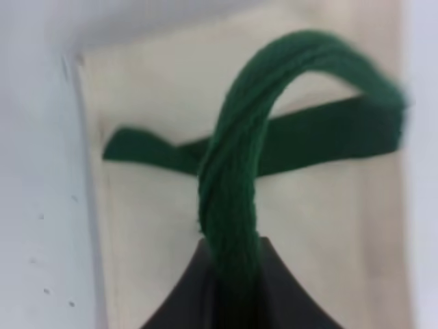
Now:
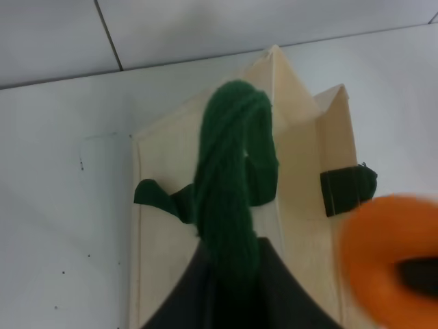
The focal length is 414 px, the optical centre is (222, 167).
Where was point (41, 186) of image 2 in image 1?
[12, 105]
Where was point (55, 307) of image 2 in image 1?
[32, 262]
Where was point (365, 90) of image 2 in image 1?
out of view
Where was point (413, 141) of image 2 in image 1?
out of view
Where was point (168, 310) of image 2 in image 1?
on the gripper
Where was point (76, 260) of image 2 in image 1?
[58, 205]
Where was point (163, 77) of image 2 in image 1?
out of view
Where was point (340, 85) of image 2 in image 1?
out of view
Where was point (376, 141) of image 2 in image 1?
out of view
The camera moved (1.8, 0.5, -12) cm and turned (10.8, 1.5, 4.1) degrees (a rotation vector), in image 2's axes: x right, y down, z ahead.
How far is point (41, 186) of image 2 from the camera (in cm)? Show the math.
Match in image 1: (12, 105)
Lens distortion: small
Corrected for the turn = (12, 105) rotated by (-10.8, -1.5, -4.1) degrees = (-1, 199)
Disparity in x = -1 - 41 = -42 px
Pixels from centre = -1 - 222 = -223 px
Depth = (focal length · move right - pixels from centre · move ahead) / disparity = (414 · 1.8 - (-223) · (-12)) / (-42) = (745.2 - 2676) / (-42) = -1930.8 / (-42) = 46.0 cm
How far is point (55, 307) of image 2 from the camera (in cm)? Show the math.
Match in image 1: (32, 262)
Lens distortion: small
Corrected for the turn = (32, 262) rotated by (-10.8, -1.5, -4.1) degrees = (16, 366)
Disparity in y = 366 - 307 = 59 px
Pixels from centre = 366 - 167 = 199 px
Depth = (focal length · move down - pixels from centre · move ahead) / disparity = (414 · 0.5 - 199 · (-12)) / 59 = (207 - (-2388)) / 59 = 2595 / 59 = 44.0 cm
